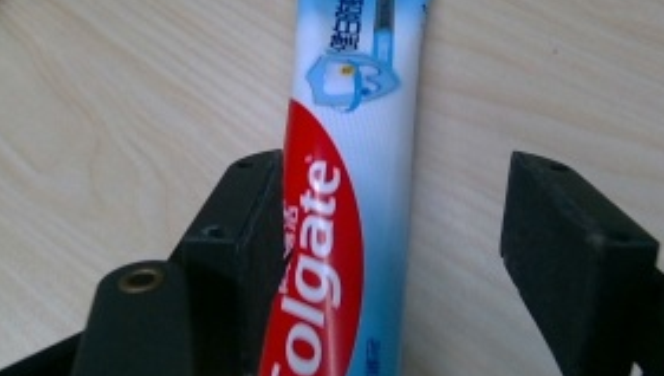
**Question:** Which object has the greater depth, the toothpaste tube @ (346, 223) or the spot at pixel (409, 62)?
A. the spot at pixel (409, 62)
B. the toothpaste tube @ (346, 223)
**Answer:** A

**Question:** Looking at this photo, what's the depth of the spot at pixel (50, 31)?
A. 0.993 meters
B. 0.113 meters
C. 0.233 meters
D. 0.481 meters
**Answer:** C

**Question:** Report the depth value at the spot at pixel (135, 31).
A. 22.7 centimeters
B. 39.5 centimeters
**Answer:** A

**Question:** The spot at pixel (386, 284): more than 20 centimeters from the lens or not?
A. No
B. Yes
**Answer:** A

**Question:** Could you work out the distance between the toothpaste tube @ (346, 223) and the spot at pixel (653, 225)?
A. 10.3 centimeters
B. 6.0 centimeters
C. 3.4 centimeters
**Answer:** A

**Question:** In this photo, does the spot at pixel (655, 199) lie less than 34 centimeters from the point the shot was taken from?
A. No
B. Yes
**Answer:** B

